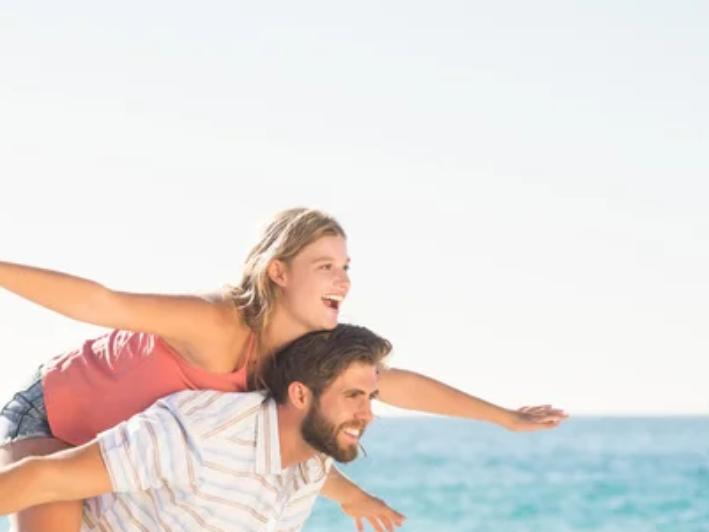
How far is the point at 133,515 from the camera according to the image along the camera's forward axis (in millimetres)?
4310

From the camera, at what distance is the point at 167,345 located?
428cm

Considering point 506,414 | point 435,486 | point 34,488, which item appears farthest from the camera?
point 435,486

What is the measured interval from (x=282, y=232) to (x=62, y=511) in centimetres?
97

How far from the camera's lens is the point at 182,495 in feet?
13.8

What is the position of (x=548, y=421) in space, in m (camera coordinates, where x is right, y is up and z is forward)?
(0.62, -0.50, 5.15)

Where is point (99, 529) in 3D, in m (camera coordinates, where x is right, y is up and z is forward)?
(-0.70, -0.73, 4.37)

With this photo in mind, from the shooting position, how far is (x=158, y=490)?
4241 mm

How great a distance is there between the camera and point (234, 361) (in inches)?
170

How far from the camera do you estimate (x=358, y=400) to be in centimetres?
434

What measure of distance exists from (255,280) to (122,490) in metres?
0.70

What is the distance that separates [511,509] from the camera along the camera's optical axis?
22377mm

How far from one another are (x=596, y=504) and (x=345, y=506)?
1905 cm

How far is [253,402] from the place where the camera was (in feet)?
14.0

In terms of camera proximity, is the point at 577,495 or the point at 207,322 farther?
the point at 577,495

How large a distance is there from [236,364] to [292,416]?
0.68 ft

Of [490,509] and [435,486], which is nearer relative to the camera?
[490,509]

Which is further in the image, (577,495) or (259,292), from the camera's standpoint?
(577,495)

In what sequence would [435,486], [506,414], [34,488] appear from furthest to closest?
[435,486], [506,414], [34,488]

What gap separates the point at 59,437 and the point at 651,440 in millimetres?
40883

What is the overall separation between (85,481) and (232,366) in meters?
0.53

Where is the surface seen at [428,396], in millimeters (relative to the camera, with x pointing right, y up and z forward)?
(231, -407, 4983)

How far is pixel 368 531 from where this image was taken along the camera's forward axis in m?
18.7
